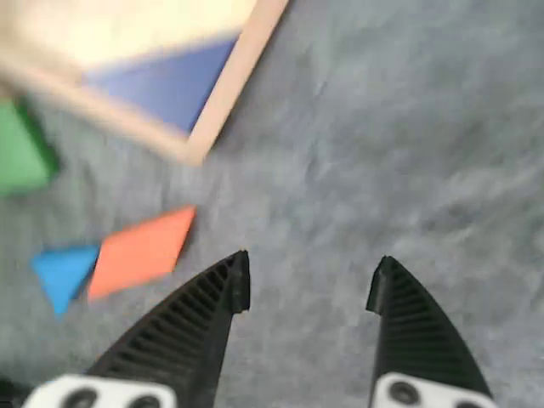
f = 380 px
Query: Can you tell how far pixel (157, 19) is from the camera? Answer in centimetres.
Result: 15.0cm
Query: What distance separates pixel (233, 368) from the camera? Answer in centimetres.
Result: 22.8cm
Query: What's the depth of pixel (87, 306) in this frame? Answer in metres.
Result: 0.211m
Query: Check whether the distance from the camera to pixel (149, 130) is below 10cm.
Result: no
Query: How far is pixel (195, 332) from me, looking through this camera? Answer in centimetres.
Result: 9.1cm
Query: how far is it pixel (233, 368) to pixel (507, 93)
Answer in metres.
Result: 0.200m
